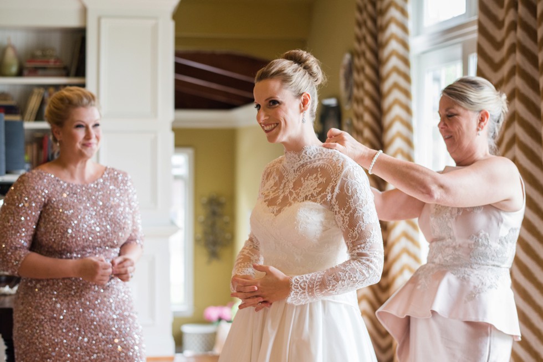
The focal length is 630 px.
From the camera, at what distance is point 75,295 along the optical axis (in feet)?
7.65

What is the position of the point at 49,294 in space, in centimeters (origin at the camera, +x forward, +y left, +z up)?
(231, 82, -42)

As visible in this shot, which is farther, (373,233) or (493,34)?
(493,34)

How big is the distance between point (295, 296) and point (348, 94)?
352 cm

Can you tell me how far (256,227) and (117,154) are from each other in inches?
123

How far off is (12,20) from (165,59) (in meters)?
1.18

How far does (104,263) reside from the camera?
2.24 metres

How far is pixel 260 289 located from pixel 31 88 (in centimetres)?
404

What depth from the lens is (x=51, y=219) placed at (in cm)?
231

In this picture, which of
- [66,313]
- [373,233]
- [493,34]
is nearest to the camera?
[373,233]

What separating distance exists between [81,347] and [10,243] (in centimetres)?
46

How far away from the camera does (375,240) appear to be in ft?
5.46

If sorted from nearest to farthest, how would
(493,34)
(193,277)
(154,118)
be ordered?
(493,34) → (154,118) → (193,277)

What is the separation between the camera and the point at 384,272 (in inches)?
161

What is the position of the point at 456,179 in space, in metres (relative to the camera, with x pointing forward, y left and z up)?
(1.84, -0.55, 0.00)

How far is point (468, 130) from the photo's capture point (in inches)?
76.7

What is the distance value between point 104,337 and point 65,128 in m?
0.81

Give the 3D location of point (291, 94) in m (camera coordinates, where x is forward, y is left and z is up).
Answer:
(1.79, -0.06, 0.25)

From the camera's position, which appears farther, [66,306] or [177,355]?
[177,355]

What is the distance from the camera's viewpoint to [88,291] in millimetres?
2348

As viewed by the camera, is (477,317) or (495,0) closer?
(477,317)

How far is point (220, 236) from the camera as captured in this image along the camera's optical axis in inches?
427

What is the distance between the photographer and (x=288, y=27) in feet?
21.1
